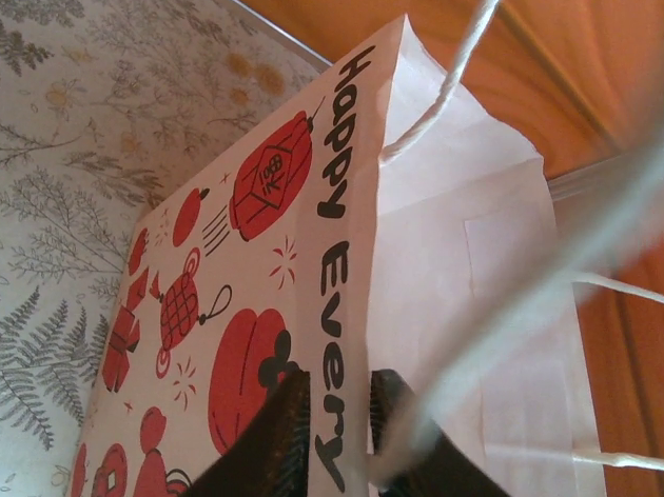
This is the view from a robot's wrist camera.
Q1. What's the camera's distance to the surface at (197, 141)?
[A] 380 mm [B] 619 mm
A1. [A]

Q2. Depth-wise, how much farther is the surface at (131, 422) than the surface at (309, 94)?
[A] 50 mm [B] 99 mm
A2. [A]

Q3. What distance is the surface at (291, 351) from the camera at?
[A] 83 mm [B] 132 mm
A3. [B]

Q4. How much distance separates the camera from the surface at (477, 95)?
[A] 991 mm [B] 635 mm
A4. [B]

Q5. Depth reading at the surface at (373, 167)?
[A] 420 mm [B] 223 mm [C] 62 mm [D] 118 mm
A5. [D]

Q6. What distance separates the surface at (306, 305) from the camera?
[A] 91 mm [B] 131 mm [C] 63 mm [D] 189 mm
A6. [B]

